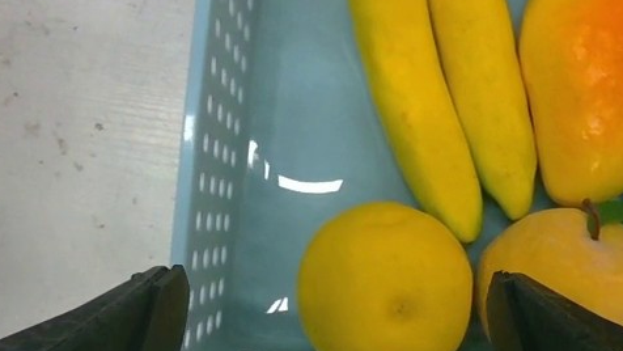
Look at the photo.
How far ahead of your fingertips is the basket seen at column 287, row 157, counting only the way the gripper faces?
A. 17.0 inches
B. 2.5 inches
C. 9.0 inches
D. 4.8 inches
D
sideways offset the basket vs gripper
A. left by 1.0 inches
B. right by 1.0 inches
A
